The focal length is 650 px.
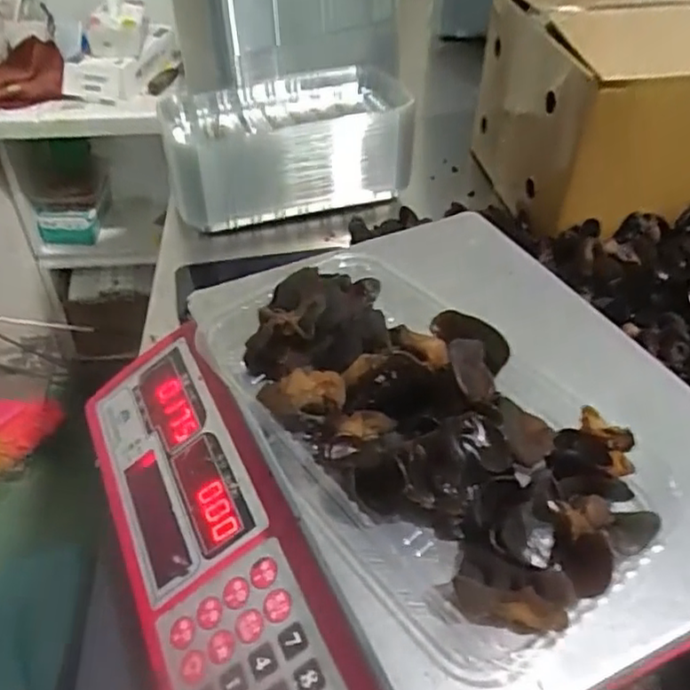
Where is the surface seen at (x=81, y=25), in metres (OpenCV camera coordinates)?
(-0.475, -0.574, 1.156)

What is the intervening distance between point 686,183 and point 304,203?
1.072ft

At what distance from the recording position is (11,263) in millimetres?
1343

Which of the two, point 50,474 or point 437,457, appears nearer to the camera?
point 437,457

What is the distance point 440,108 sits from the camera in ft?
2.755

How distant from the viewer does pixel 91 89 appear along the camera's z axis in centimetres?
113.5

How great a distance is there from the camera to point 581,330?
38.2 centimetres

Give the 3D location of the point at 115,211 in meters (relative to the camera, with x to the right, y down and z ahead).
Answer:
(-0.477, -0.276, 1.329)

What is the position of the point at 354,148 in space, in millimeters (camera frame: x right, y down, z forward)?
(8, -177, 591)

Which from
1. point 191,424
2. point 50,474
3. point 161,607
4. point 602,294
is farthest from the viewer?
point 50,474

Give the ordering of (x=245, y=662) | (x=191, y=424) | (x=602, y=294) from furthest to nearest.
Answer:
(x=602, y=294) → (x=191, y=424) → (x=245, y=662)

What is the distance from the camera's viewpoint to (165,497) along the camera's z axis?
0.368m

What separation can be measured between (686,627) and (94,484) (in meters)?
1.288

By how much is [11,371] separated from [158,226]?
21.09 inches

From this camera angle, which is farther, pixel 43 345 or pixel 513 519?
pixel 43 345

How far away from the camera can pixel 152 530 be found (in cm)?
35.8

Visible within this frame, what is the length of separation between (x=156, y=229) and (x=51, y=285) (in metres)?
0.278

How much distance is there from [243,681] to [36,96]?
1.145m

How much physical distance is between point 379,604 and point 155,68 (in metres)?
0.990

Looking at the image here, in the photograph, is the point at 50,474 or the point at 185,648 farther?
the point at 50,474

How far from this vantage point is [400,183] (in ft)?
2.073

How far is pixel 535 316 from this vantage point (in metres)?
0.395

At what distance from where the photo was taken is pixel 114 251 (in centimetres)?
130.5
